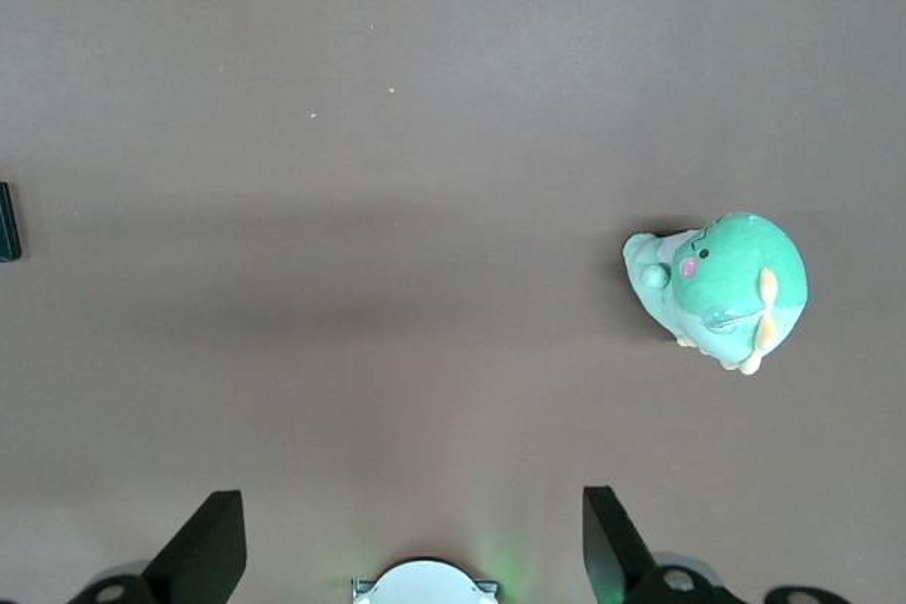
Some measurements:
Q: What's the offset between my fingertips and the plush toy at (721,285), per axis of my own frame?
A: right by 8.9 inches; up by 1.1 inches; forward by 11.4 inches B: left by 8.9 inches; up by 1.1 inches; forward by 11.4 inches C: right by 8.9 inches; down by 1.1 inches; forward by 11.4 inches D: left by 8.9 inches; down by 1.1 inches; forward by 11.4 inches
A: A: right by 8.9 inches; up by 1.1 inches; forward by 11.4 inches
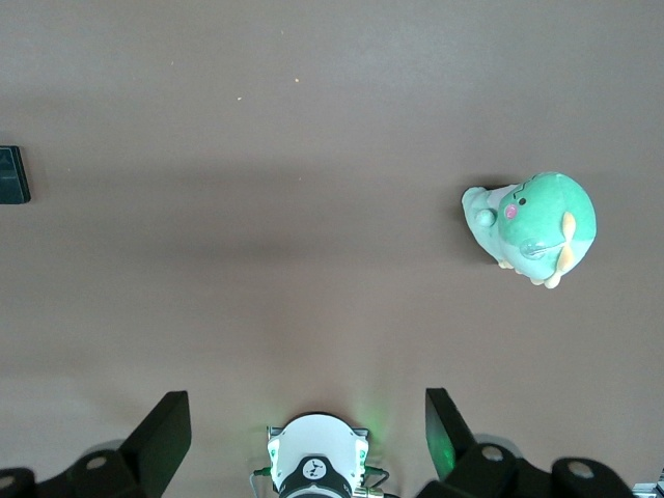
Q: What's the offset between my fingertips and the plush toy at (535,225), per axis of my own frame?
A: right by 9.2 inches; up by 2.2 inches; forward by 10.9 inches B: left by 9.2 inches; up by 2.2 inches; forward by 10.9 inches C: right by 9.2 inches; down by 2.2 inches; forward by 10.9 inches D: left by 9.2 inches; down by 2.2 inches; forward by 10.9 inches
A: A: right by 9.2 inches; up by 2.2 inches; forward by 10.9 inches
